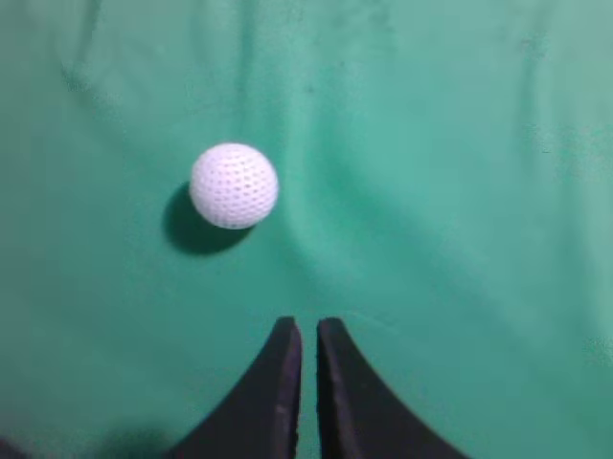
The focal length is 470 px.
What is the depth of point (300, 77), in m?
0.247
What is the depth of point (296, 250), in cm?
23.9
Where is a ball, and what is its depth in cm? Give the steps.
Position in the image: (235, 185)
Endpoints: (190, 185), (278, 185)
Size in the image = 278 - 190 = 88 px
True size ~ 4.0 cm
Depth = focal length * true size / size in the image = 470 * 4.0 / 88 = 21.4 cm
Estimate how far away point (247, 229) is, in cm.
24.1
